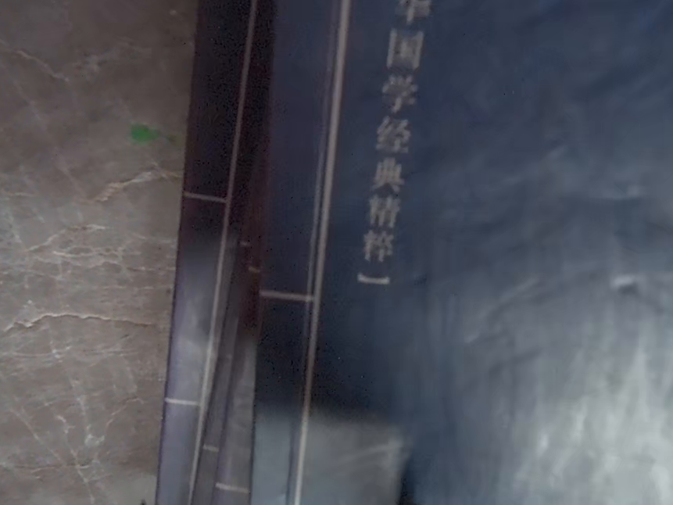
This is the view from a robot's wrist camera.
closest to cam between the surface at column 70, row 103 and the surface at column 549, row 58? Of the surface at column 70, row 103 and the surface at column 549, row 58, the shallower in depth is the surface at column 549, row 58.
Now determine: the surface at column 174, row 100 or the surface at column 582, row 69, which is farther from the camera? From the camera's viewpoint, the farther of the surface at column 174, row 100 and the surface at column 582, row 69 is the surface at column 174, row 100.
So how far away from us is the surface at column 519, row 413 in this picture? Seen from the camera, the surface at column 519, row 413 lies at a depth of 0.087 m.
Tell me if the surface at column 552, row 6 is nearer to the camera than 0.1 m. (Y/N) Y.
